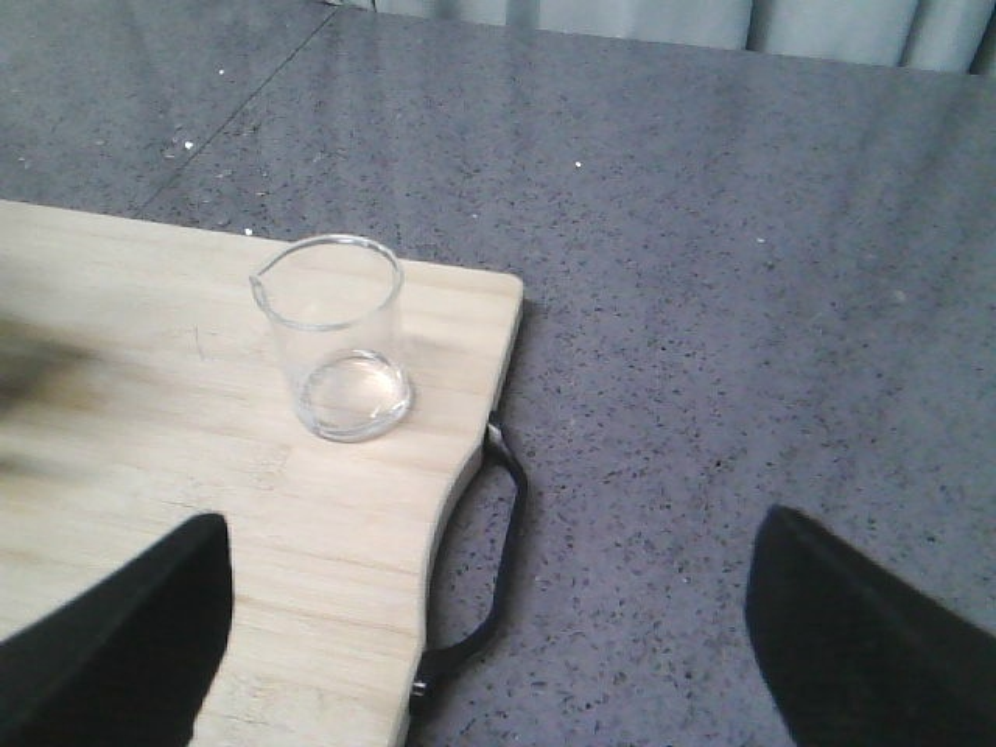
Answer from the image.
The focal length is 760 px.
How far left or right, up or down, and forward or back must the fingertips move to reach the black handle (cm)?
1.9 left / 9.2 down / 8.1 forward
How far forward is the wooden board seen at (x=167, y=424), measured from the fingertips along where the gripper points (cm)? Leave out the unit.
15.8
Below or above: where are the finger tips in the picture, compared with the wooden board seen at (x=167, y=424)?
below
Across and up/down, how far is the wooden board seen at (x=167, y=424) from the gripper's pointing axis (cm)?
12.2 left / 5.1 down
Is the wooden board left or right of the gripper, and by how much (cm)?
12.2 left
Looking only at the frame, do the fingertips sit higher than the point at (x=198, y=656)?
yes
